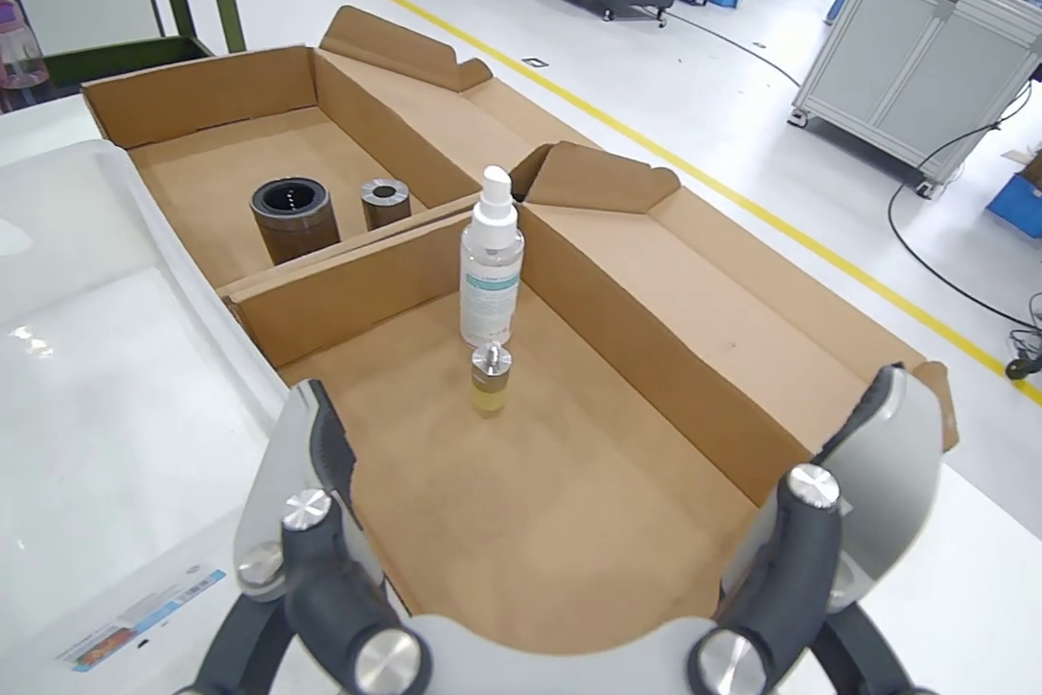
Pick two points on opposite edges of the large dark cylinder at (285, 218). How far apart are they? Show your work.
True size: about 5.1 cm
Edge pixels: (259, 228), (331, 202)
Apparent size = sqrt((331 - 259)^2 + (228 - 202)^2) = 77 px
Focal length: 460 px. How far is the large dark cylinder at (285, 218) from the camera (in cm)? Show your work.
Distance from the camera = focal length * true size / apparent size = 460 * 5.1 / 77 = 30.5 cm
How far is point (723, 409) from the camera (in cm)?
31.0
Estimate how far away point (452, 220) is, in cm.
34.1
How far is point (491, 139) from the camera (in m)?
0.503
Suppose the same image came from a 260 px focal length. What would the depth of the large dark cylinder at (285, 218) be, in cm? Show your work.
Distance from the camera = focal length * true size / apparent size = 260 * 5.1 / 77 = 17.2 cm
